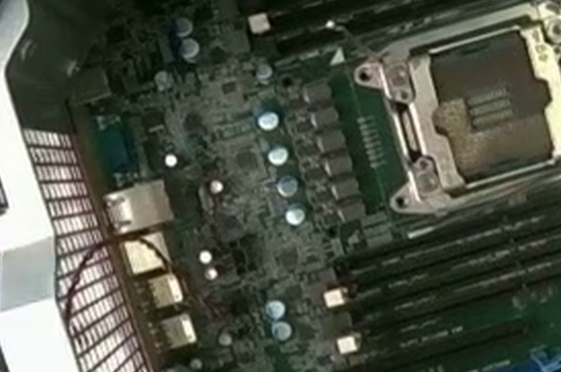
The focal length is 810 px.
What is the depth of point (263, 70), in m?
0.335
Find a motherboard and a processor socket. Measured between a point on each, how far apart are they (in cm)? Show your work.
Motherboard: pixel (473, 168), depth ≈ 34.6 cm
Processor socket: pixel (488, 95), depth ≈ 34.3 cm
Difference in the image plane ≈ 3.2 cm
Depth difference = 34.6 - 34.3 = 0.3 cm
Straight-line distance = √(difference in the image plane² + depth difference²) = √(3.2² + 0.3²) = 3.2 cm
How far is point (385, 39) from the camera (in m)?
0.341
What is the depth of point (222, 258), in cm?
34.2
